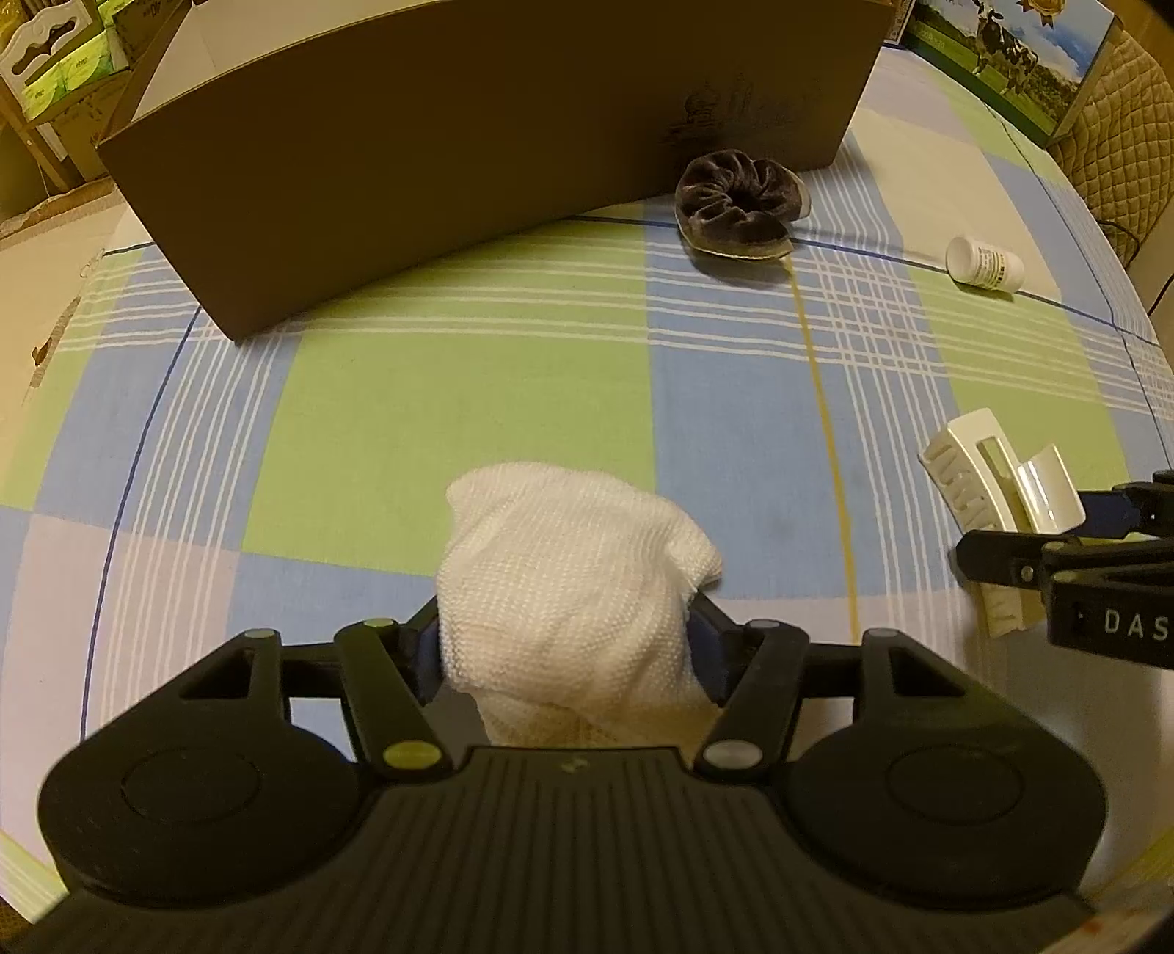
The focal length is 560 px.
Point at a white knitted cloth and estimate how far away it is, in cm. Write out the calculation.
Pixel: (580, 580)
Opposite edges: (438, 599), (688, 615)
Size in pixels = √((688 − 438)² + (615 − 599)²) = 251 px
True size ≈ 6.0 cm
Depth = focal length × true size ÷ size in pixels = 560 × 6.0 ÷ 251 = 13.4 cm
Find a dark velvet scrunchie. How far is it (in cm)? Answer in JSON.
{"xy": [742, 202], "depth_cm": 20.7}
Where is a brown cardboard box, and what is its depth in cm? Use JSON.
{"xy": [456, 147], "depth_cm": 16.1}
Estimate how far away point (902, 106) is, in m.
0.300
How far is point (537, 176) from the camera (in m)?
0.191
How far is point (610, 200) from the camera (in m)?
0.221
